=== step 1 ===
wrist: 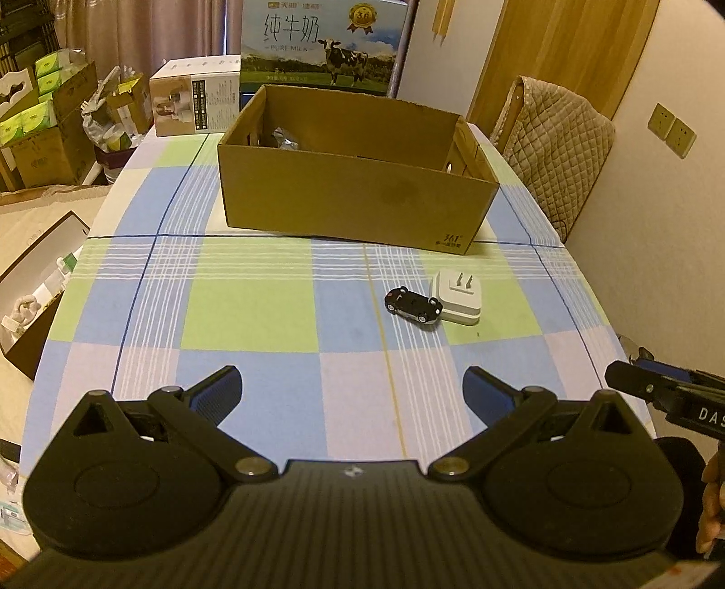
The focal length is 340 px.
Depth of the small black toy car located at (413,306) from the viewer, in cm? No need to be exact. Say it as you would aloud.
thirty-eight centimetres
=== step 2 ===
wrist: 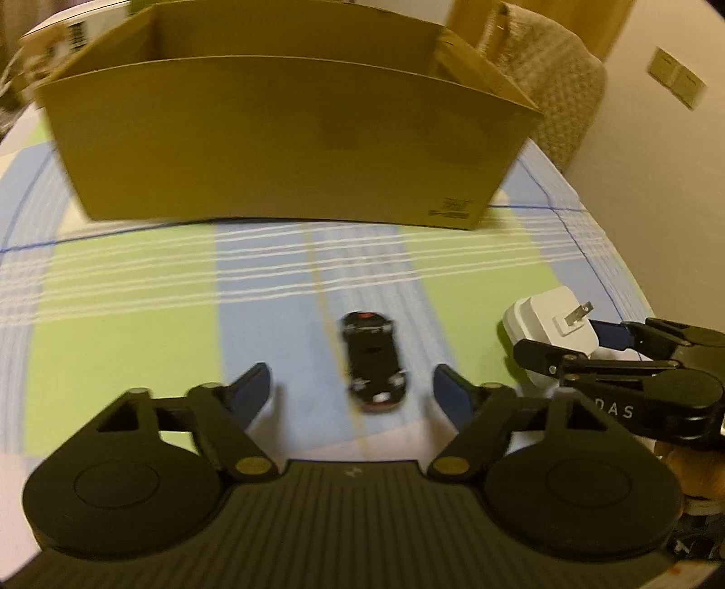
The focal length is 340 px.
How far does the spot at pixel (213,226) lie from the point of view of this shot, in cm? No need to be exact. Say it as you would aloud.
twenty-four centimetres
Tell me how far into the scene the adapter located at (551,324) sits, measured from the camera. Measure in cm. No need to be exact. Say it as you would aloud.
nineteen centimetres
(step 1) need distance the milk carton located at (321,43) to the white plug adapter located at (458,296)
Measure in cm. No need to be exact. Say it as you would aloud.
forty-seven centimetres
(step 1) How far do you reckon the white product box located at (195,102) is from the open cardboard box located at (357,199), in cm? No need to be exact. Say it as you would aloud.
forty-one centimetres
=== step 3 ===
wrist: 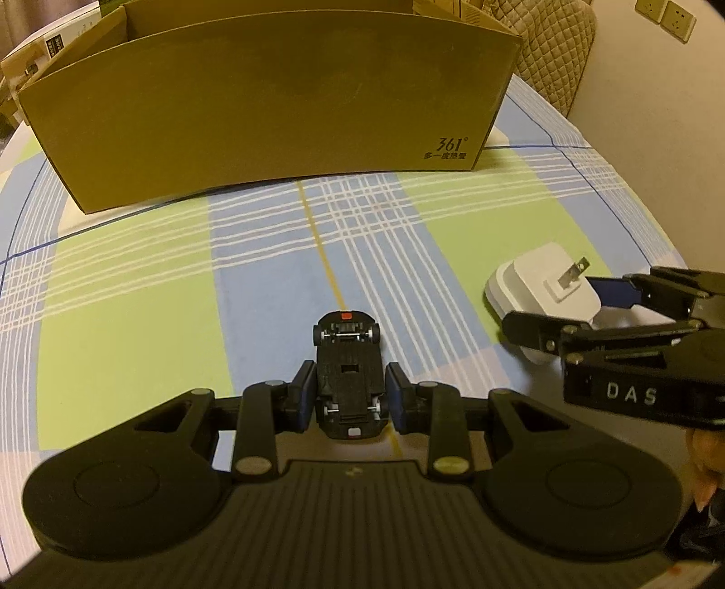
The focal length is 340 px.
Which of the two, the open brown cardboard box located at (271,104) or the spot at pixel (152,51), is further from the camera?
the open brown cardboard box located at (271,104)
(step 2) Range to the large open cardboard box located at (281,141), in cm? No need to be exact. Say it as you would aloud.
nineteen centimetres
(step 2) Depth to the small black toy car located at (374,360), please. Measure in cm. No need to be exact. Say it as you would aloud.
eighteen centimetres
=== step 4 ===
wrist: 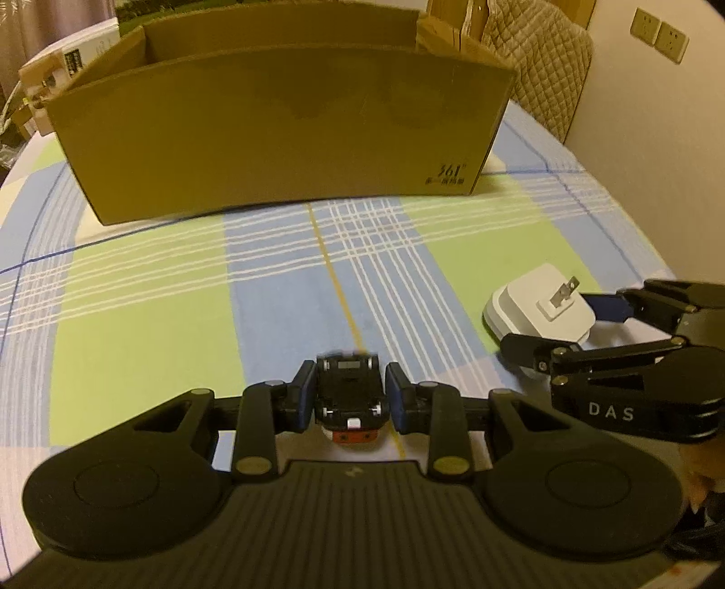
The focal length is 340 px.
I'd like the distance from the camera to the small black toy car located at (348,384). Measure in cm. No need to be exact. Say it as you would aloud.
fifteen centimetres
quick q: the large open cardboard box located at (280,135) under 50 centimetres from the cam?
yes
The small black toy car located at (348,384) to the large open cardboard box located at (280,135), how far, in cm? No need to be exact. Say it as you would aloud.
sixteen centimetres
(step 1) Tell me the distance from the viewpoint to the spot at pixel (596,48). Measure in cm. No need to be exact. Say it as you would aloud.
fifty-seven centimetres
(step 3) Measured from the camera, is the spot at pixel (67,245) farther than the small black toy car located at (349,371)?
yes
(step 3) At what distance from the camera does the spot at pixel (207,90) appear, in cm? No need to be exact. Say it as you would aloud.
sixteen centimetres
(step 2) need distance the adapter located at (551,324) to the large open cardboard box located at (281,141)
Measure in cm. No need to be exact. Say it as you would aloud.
twenty-one centimetres
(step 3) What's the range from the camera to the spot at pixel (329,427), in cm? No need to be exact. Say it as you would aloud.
fourteen centimetres
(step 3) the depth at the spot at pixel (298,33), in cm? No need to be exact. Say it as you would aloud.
fourteen centimetres
